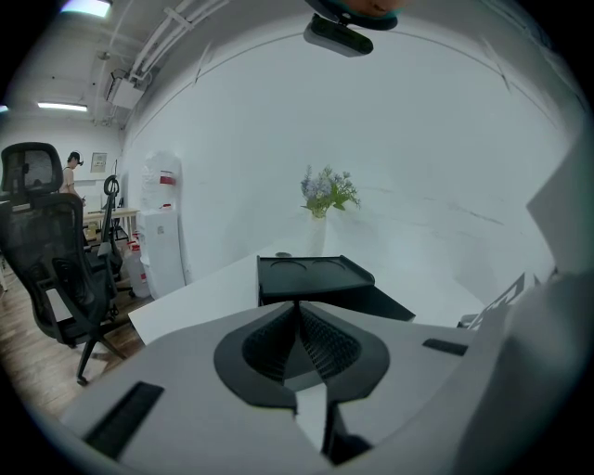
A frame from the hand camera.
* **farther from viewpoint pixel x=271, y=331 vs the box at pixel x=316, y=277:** box at pixel x=316, y=277
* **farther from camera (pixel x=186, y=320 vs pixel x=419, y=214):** pixel x=419, y=214
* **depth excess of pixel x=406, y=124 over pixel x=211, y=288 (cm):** 9.9
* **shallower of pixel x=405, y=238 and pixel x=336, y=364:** pixel x=336, y=364
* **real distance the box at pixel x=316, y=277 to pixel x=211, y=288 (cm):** 24.6
